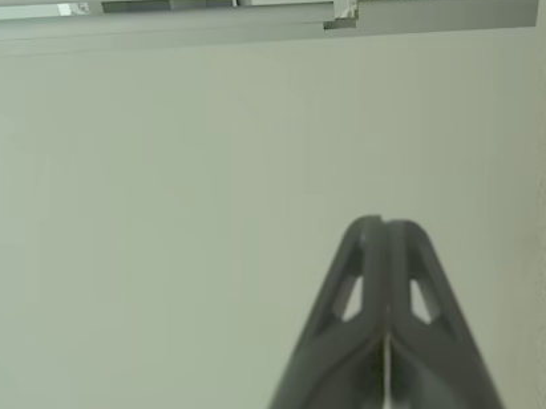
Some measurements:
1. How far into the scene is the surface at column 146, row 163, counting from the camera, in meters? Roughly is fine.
0.79 meters
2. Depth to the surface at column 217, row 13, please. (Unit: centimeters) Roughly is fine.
68 centimeters
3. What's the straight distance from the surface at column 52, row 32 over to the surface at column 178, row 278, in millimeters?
349 millimeters
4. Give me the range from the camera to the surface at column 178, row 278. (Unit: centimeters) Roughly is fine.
89 centimeters
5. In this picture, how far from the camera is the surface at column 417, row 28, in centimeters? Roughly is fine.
70 centimeters
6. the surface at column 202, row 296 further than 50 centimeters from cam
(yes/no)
yes
